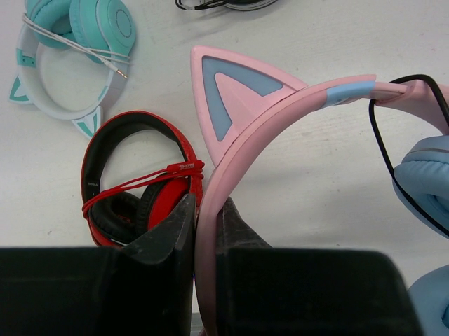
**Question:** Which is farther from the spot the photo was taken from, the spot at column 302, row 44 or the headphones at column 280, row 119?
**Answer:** spot at column 302, row 44

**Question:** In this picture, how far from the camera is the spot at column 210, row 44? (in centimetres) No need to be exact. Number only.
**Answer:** 37

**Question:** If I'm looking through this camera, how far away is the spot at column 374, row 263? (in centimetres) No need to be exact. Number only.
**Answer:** 3

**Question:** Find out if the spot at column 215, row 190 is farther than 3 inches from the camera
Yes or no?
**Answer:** yes

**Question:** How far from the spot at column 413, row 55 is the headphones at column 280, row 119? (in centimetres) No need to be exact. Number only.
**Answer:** 30

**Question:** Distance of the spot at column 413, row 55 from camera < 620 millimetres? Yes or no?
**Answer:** yes

